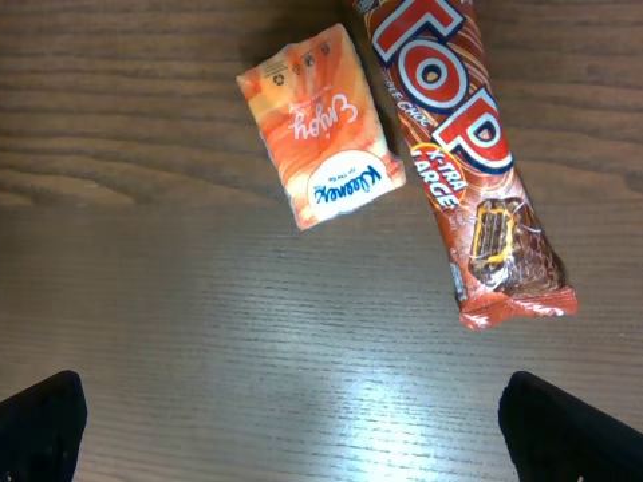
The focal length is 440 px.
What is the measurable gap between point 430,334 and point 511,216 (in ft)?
0.242

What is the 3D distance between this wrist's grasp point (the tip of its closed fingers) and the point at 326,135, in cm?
11.8

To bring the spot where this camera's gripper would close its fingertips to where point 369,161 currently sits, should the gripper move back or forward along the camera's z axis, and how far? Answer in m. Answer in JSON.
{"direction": "forward", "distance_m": 0.087}

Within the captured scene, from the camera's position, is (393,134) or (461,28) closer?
(461,28)

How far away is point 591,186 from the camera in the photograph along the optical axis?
21.0cm

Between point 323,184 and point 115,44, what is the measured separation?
0.130 meters

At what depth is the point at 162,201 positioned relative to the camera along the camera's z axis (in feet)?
0.737

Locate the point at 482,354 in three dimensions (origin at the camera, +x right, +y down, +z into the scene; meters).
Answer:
(0.082, 0.058, 0.229)

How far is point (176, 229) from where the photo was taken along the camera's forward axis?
22.7 centimetres

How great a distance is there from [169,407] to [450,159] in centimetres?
20.5

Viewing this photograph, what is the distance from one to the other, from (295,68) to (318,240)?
0.083m

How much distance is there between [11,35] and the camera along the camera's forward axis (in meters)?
0.213

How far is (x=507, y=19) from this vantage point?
0.652 ft

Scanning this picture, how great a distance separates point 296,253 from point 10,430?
164 millimetres

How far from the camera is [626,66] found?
0.655 feet

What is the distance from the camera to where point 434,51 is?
0.183 m

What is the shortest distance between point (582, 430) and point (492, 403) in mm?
178

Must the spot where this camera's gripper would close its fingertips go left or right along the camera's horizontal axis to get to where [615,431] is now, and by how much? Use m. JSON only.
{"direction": "right", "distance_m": 0.052}

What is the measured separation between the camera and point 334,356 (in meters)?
0.235

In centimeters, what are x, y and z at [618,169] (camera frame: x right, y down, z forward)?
(13.6, -3.3, 20.8)

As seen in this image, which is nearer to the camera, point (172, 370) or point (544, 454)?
point (544, 454)

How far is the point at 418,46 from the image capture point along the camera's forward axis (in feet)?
0.603

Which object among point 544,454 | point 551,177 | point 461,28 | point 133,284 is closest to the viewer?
point 544,454

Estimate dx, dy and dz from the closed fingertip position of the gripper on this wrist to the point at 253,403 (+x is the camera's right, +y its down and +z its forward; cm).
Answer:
(-3.1, 5.8, 14.9)

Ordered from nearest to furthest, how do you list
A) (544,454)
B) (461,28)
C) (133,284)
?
(544,454) → (461,28) → (133,284)

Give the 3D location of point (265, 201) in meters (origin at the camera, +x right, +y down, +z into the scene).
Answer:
(-0.029, -0.020, 0.221)

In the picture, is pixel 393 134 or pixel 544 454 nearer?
pixel 544 454
